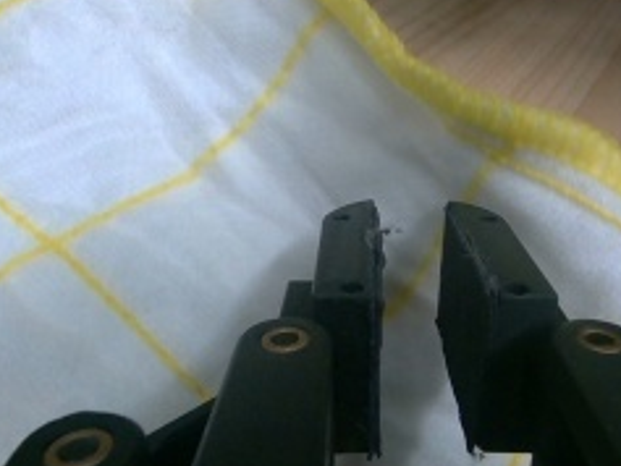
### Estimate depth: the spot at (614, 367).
6.3 cm

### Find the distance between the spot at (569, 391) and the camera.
6.2 cm

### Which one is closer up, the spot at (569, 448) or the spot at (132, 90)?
the spot at (569, 448)

